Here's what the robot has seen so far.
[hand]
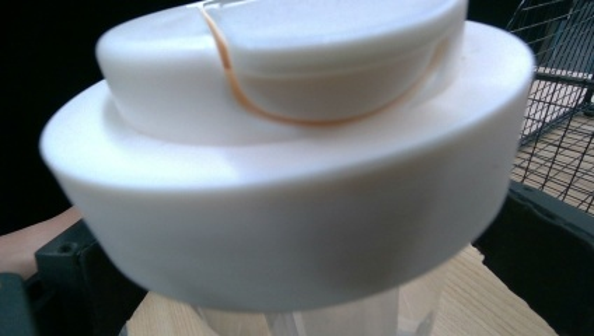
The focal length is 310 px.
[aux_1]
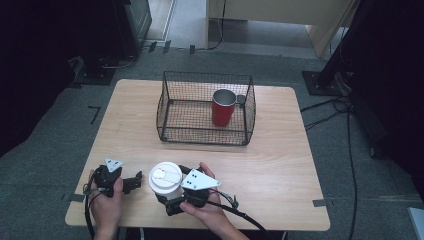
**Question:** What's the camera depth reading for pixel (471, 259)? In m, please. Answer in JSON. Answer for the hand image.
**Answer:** {"answer_m": 0.202}

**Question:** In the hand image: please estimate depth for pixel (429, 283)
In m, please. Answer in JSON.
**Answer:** {"answer_m": 0.193}

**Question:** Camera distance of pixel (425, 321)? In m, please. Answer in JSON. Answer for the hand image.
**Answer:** {"answer_m": 0.175}

